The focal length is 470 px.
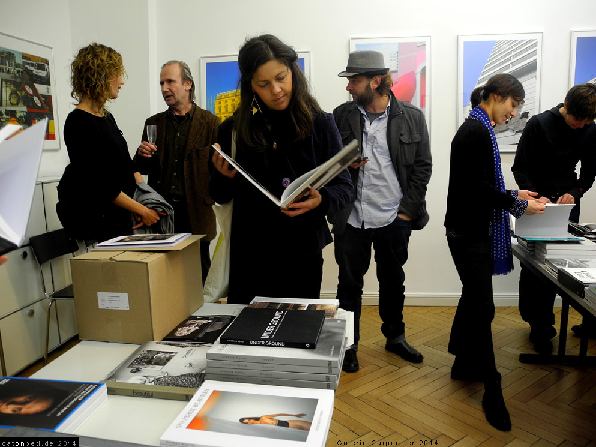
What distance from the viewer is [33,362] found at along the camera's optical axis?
3.03m

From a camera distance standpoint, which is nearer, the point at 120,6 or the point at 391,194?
the point at 391,194

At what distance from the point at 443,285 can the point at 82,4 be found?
149 inches

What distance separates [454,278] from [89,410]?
3499 millimetres

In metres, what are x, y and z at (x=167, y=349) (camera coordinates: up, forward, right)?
(-0.36, 1.36, -0.38)

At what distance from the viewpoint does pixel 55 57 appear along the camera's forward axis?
374 centimetres

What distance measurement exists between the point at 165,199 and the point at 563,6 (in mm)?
3319

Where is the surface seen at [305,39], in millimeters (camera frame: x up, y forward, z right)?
(1489, 3848, 63)

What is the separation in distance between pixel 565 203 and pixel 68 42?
3.96m

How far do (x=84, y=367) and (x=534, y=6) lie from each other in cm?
395

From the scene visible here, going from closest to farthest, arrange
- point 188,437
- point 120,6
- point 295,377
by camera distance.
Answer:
point 188,437 → point 295,377 → point 120,6

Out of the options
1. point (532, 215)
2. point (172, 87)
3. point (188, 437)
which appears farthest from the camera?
point (172, 87)

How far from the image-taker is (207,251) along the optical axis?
298 centimetres

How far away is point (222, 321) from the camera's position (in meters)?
1.55

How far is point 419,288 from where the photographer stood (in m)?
4.11

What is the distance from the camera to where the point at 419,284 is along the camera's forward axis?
4103 mm

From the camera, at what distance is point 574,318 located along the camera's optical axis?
376cm

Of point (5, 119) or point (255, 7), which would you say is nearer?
point (5, 119)

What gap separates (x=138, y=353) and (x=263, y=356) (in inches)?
16.1

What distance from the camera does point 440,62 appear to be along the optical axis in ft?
12.4

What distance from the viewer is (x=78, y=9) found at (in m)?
3.86

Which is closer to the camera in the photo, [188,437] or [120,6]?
[188,437]

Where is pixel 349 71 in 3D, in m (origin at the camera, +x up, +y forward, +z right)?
(0.89, 2.78, 0.30)
